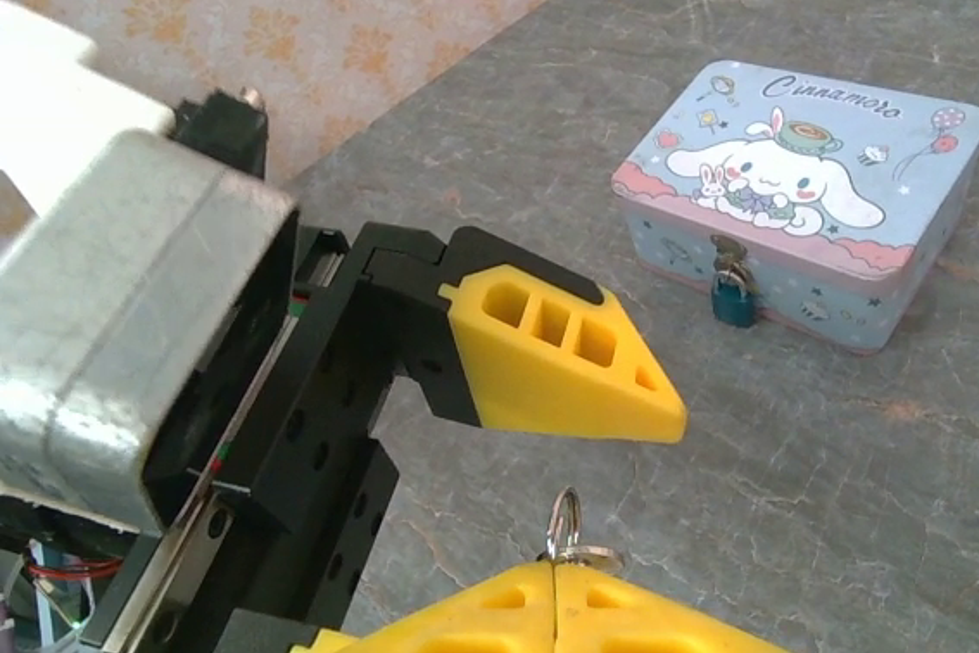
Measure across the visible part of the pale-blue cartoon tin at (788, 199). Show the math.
Actual size ≈ 14.4 cm
Endpoints: (759, 312), (820, 78)
Apparent size = sqrt((820 - 759)^2 + (312 - 78)^2) = 242 px
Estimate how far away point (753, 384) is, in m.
0.392
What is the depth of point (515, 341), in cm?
15.4
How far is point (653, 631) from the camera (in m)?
0.072
